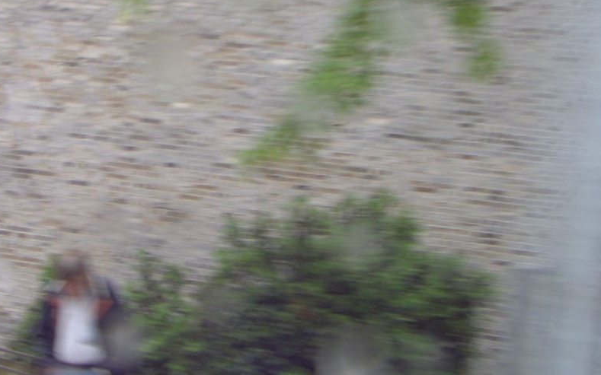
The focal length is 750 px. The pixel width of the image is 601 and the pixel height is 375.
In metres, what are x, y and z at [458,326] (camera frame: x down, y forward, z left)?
(1.05, 6.10, -1.20)

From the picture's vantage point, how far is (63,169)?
8.12 m

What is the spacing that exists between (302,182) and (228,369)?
3.23m

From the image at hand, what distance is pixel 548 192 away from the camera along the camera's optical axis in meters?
8.39

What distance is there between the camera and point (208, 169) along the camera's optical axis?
8.21 metres

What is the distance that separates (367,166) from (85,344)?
463cm

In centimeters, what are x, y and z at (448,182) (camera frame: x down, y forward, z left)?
(-2, 833, -149)

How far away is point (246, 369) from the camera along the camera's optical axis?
16.9 feet

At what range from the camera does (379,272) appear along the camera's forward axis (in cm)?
619

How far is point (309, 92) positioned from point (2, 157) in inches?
237

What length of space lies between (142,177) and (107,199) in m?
0.45

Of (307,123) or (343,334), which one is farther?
(343,334)

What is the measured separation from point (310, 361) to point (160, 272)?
2.14 metres

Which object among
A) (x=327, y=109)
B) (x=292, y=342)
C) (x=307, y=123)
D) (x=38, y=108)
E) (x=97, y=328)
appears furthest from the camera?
(x=38, y=108)

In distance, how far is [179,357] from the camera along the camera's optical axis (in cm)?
572

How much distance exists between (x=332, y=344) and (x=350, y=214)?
100 inches

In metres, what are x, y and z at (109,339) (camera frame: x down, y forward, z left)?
(0.84, 4.22, 1.10)

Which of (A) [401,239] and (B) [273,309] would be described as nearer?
(B) [273,309]

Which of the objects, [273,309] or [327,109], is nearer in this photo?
[327,109]

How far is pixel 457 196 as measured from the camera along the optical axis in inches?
328

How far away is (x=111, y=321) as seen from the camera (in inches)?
168

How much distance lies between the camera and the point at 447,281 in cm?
638

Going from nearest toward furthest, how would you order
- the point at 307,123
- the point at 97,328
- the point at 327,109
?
the point at 327,109 < the point at 97,328 < the point at 307,123
